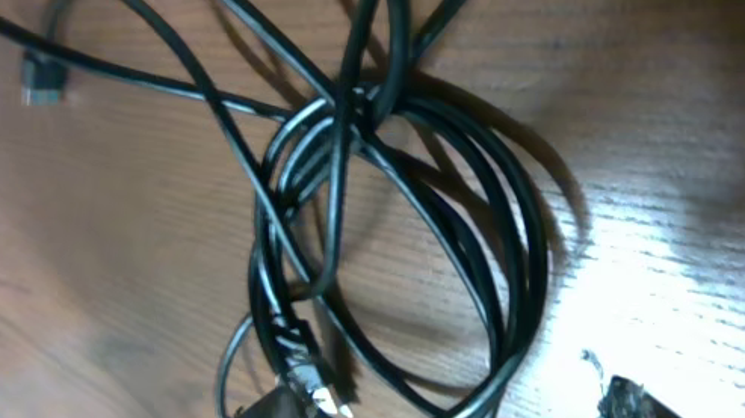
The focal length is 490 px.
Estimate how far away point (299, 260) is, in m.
0.16
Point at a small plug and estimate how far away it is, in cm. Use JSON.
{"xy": [43, 70], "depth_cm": 21.6}
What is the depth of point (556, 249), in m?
0.13
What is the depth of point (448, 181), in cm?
13.8
